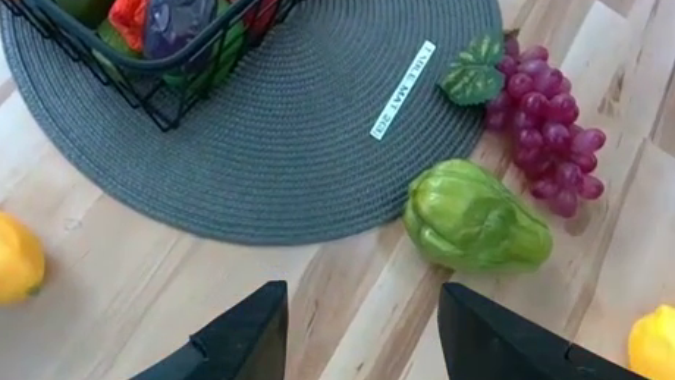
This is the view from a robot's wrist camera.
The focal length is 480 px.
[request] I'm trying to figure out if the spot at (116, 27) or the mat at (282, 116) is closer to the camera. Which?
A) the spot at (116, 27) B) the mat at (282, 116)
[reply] A
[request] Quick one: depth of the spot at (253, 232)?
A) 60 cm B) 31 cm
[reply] B
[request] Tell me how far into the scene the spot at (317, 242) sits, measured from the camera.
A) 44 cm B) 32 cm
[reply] B
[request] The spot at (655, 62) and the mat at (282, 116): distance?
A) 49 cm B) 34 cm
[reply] B
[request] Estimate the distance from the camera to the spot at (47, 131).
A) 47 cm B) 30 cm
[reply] B
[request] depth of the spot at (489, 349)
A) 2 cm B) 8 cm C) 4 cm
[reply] B
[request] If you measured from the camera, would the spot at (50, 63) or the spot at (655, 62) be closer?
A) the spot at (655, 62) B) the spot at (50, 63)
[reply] B
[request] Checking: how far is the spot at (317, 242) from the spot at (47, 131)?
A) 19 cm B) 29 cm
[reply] A
